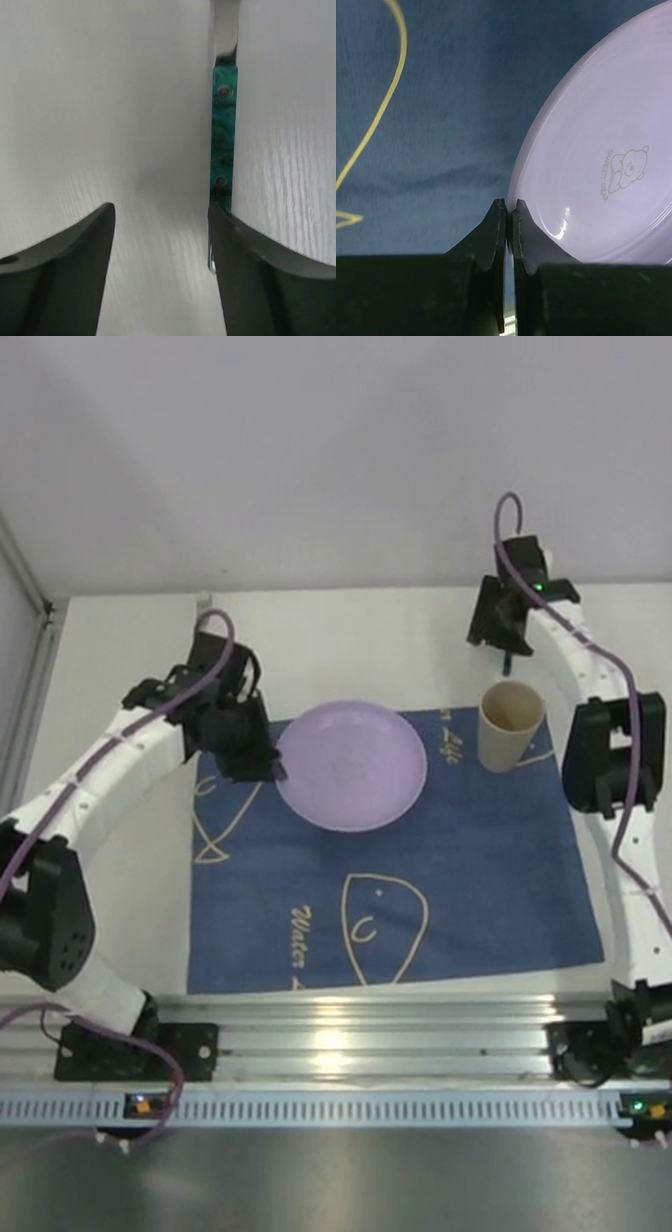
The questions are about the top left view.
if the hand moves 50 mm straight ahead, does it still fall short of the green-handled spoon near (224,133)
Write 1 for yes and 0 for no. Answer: 0
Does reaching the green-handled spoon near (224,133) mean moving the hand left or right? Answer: Right.
